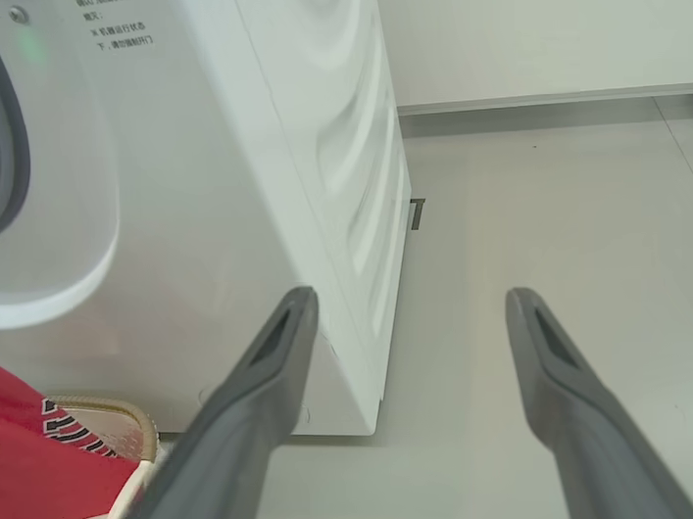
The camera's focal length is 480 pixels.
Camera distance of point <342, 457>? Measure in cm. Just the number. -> 51.8
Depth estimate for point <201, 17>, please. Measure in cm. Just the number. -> 23.7
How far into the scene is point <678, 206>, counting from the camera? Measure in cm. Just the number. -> 69.3
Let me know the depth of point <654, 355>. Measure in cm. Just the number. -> 52.0
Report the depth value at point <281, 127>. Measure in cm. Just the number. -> 31.9
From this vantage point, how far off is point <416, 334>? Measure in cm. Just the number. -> 62.5
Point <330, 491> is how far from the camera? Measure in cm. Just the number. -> 49.2
